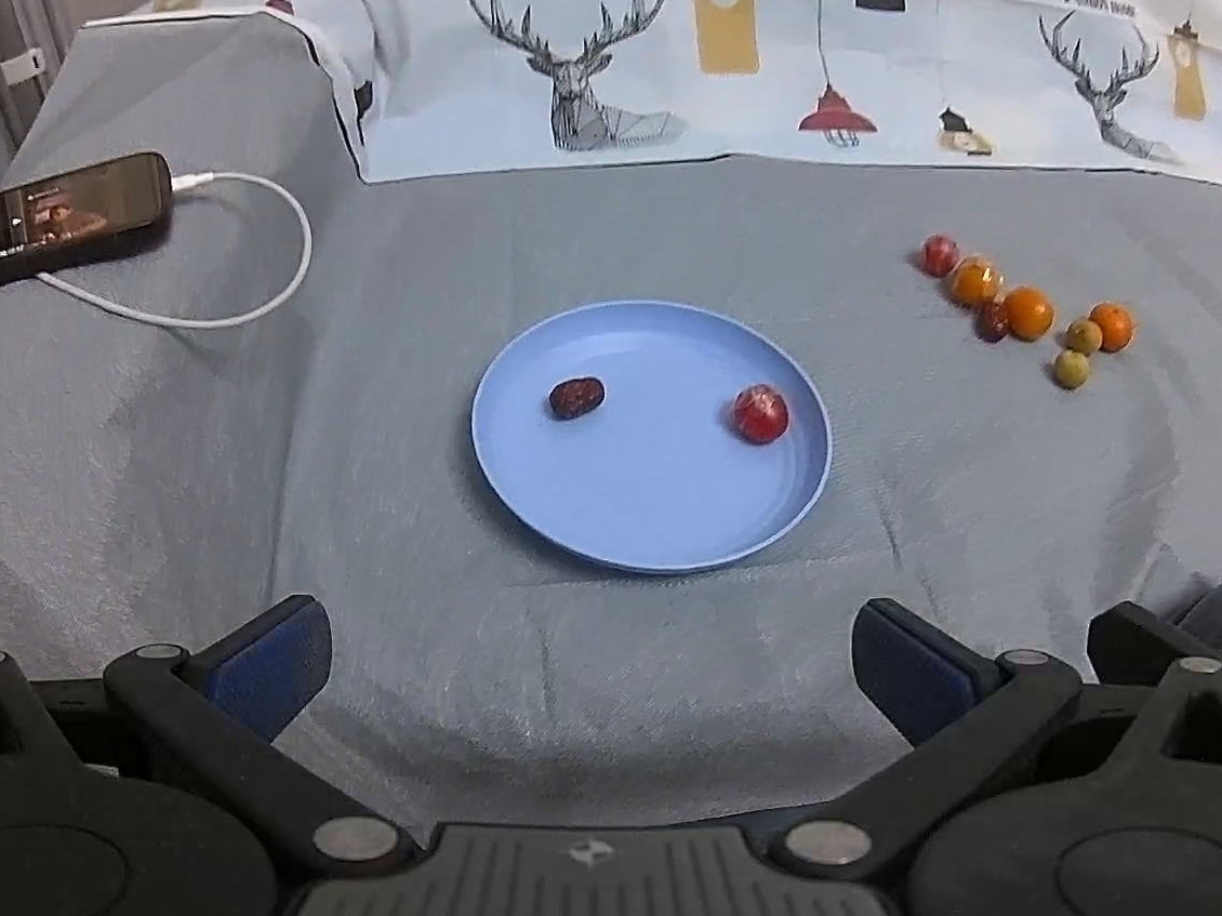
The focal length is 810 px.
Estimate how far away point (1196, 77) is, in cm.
73.7
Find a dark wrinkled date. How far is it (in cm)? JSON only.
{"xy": [575, 398], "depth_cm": 45.7}
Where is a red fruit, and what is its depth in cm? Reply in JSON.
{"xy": [761, 413], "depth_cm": 44.6}
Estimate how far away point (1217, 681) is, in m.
0.075
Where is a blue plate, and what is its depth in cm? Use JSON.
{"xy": [648, 481], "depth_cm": 43.6}
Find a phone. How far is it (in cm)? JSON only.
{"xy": [113, 208], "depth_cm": 32.6}
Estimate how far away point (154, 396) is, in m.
0.300
